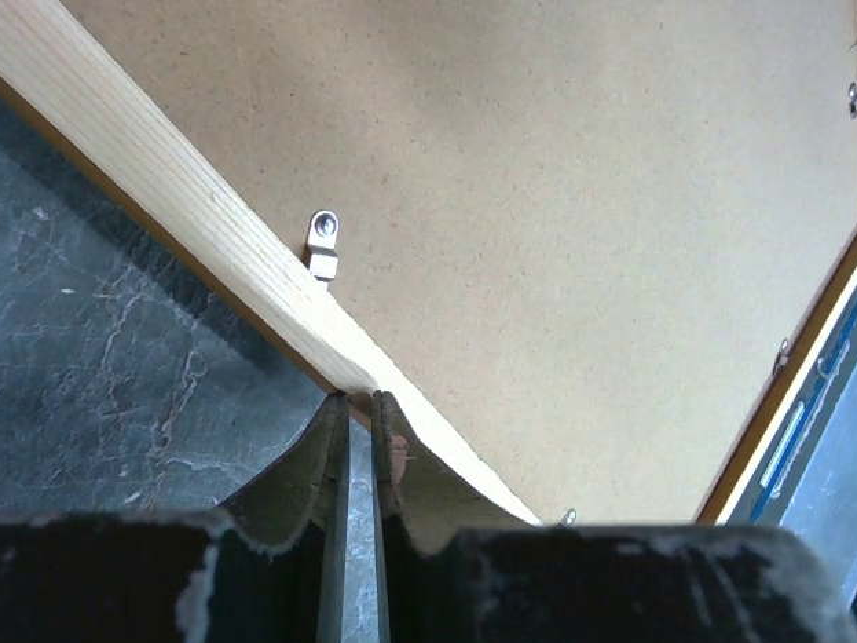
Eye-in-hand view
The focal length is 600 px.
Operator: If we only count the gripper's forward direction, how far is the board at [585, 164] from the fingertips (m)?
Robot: 0.083 m.
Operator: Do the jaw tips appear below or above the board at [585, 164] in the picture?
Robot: Below.
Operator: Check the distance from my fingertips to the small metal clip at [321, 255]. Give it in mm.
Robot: 39 mm.
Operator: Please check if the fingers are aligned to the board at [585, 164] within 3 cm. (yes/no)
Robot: No.
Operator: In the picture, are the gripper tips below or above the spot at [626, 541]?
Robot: Above.
